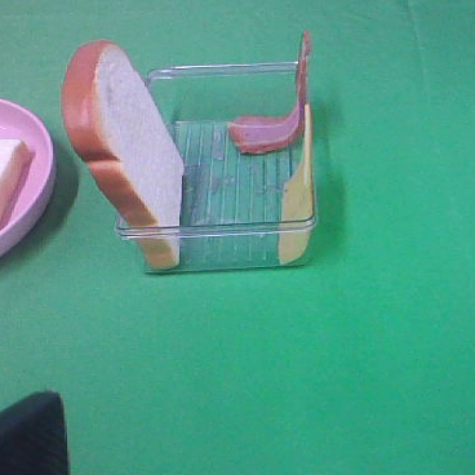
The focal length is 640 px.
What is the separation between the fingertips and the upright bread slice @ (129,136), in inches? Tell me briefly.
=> The upright bread slice @ (129,136) sits 13.2in from the gripper's fingertips.
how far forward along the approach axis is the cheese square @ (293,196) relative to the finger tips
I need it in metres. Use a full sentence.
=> The forward distance from the fingertips along the tool axis to the cheese square @ (293,196) is 0.364m.
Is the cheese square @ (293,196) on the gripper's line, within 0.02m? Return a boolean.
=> false
